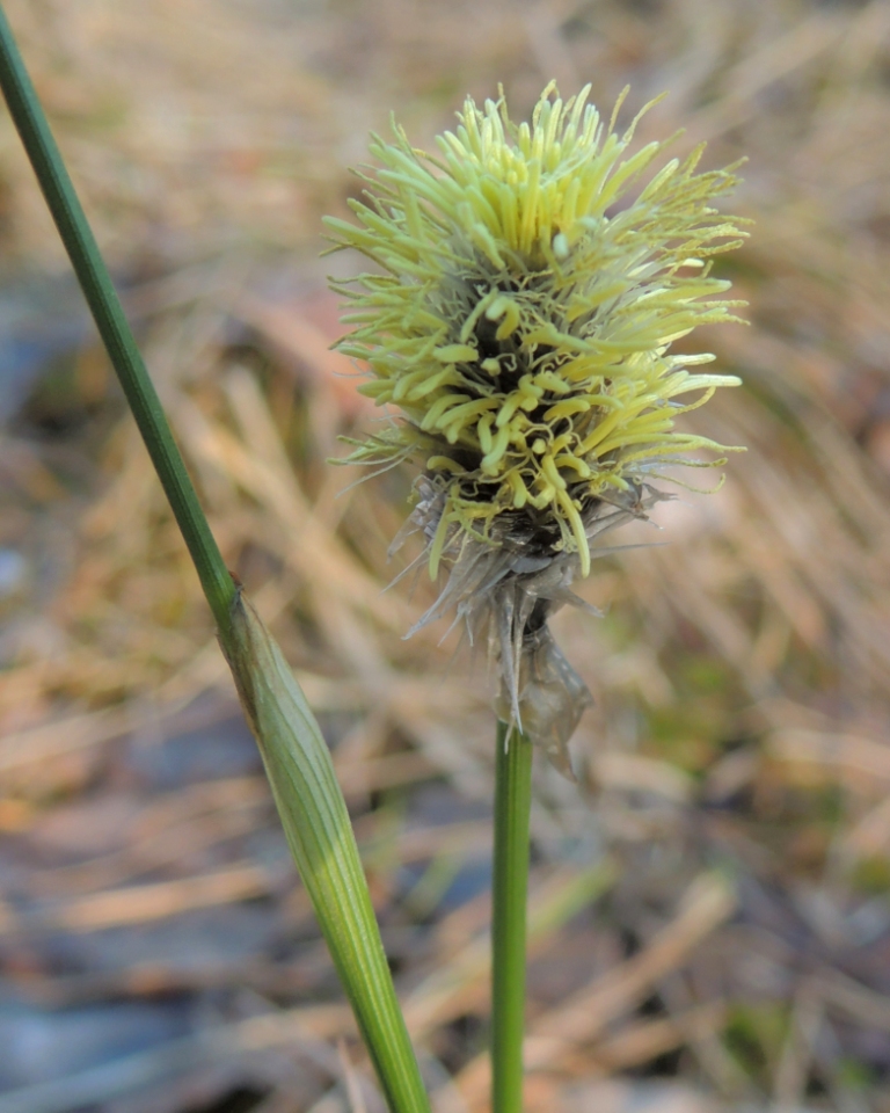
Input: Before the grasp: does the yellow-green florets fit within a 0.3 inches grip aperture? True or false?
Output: False
